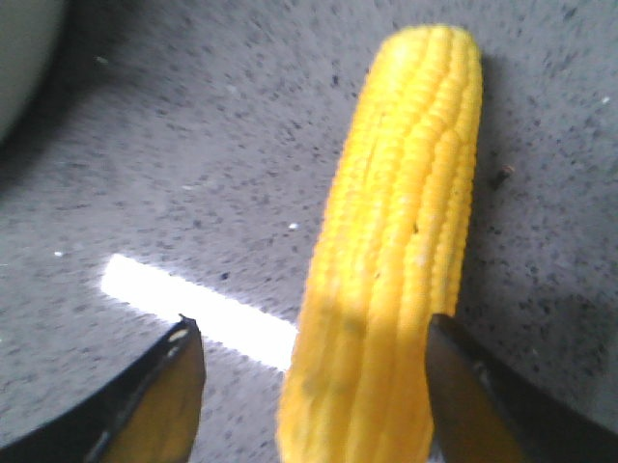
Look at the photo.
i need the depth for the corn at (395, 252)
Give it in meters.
0.153m.
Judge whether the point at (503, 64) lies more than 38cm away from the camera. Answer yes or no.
no
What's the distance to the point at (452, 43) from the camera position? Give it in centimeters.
The camera is 17.0cm from the point at (452, 43).
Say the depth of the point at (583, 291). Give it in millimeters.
Estimated at 180mm.
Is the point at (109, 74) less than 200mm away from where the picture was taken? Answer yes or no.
no
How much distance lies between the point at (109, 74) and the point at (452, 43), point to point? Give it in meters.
About 0.168m apart.
